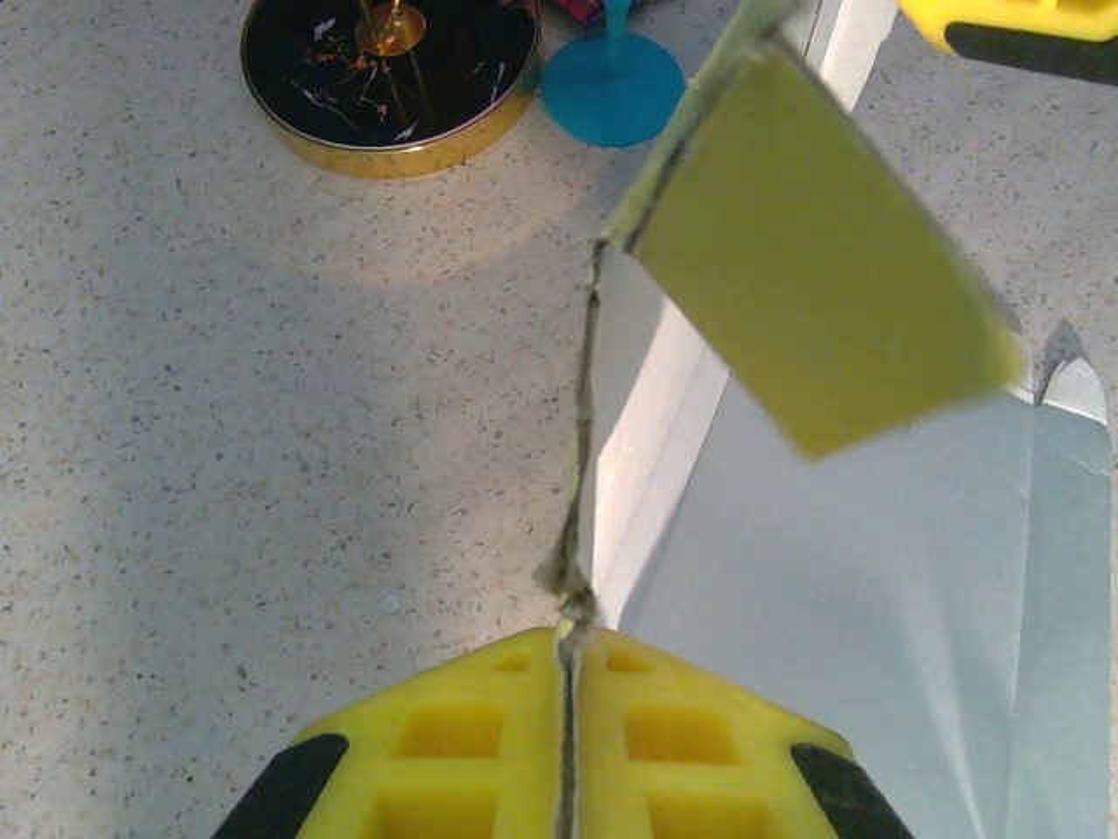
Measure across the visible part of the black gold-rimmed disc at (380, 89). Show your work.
Actual size ≈ 14.1 cm
Endpoints: (250, 89), (533, 89)
Size in the image = 533 - 250 = 283 px
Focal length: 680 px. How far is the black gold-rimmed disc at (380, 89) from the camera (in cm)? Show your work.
Depth = focal length * actual size / size in the image = 680 * 14.1 / 283 = 33.9 cm
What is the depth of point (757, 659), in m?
0.265
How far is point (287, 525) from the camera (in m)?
0.288
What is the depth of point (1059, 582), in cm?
27.1
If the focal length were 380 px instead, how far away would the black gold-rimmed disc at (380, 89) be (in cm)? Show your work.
Depth = focal length * actual size / size in the image = 380 * 14.1 / 283 = 18.9 cm
